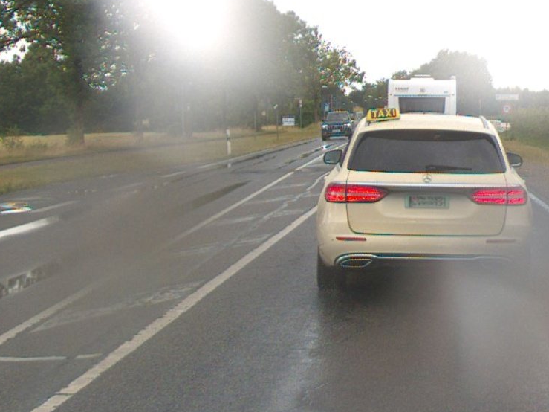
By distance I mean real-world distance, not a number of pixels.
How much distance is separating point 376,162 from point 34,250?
6.07 m

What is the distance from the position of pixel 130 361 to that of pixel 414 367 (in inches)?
101

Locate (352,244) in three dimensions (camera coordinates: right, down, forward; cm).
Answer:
(61, 28, 934)

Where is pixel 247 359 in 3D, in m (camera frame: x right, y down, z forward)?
(-0.16, 0.91, 7.67)

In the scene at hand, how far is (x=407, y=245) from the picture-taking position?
9191 millimetres

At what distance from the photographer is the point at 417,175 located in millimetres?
9302

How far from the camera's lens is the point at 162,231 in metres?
16.3

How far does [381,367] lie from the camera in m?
9.25

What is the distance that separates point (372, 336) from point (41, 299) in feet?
10.2

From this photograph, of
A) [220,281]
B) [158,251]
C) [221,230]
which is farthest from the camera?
[221,230]

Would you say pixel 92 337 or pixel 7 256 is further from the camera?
pixel 7 256

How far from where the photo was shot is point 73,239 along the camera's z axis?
15760 mm

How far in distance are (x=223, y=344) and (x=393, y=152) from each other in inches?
87.4

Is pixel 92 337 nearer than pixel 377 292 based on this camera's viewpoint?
Yes

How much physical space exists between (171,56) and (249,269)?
62.3 metres

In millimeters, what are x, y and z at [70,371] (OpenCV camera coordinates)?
(-1177, 914, 7373)

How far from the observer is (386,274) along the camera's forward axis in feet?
30.2

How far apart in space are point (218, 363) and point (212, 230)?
849 cm

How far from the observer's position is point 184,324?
8894mm

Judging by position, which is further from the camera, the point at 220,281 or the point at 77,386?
the point at 220,281

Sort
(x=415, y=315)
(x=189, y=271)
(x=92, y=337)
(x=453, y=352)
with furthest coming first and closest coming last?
(x=189, y=271) > (x=415, y=315) > (x=92, y=337) > (x=453, y=352)

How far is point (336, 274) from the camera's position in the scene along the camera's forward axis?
364 inches

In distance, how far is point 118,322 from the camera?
907cm
